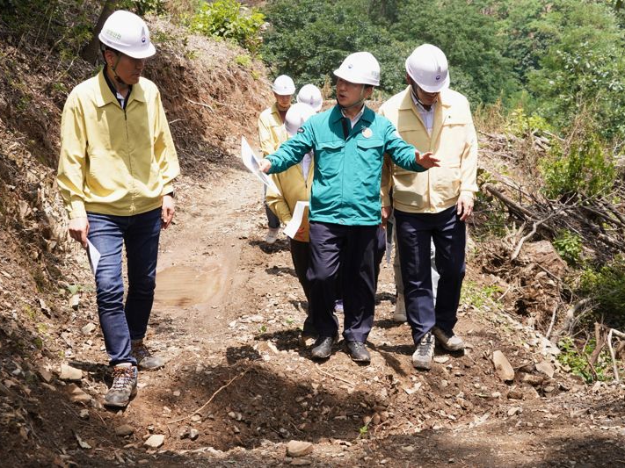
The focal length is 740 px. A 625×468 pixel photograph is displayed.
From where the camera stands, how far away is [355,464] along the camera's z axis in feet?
12.9

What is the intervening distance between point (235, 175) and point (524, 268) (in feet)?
19.8

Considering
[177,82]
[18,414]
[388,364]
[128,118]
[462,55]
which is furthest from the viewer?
[462,55]

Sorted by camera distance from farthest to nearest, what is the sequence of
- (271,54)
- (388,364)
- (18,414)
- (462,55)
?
(462,55) > (271,54) > (388,364) > (18,414)

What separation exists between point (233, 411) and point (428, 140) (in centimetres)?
224

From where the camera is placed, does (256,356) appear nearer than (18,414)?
No

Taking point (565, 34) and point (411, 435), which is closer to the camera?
point (411, 435)

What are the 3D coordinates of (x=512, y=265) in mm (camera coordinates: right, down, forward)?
(2309, 365, 8496)

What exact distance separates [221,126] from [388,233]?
9.24 meters

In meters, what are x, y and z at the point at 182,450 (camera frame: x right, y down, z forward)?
(-0.73, 1.22, 4.16)

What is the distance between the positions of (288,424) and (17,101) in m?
4.93

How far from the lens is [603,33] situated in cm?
3750

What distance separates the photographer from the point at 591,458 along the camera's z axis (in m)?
3.89

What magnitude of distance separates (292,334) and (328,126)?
1.80 metres

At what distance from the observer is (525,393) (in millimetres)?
5448

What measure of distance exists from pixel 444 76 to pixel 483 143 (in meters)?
9.00

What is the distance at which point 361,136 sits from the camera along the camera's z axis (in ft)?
15.9

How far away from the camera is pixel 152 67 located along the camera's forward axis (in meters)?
13.2

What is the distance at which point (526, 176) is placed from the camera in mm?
11709

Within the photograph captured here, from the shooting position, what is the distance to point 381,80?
85.7ft

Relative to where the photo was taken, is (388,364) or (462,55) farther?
(462,55)

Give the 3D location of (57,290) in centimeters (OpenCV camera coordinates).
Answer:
(-215, 47, 620)

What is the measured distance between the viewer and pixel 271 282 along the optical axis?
288 inches
